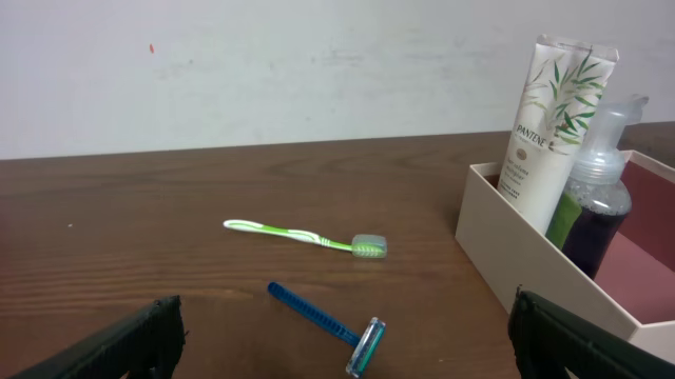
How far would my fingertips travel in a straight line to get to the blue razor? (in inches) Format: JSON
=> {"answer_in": 7.2}
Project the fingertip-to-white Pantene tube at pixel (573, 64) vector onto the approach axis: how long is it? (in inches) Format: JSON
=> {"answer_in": 7.0}
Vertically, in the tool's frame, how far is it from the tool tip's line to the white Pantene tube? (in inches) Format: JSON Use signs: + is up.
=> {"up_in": 1.9}
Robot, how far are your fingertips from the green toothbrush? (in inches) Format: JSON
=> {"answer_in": 10.3}
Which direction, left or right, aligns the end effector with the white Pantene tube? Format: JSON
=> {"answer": "right"}
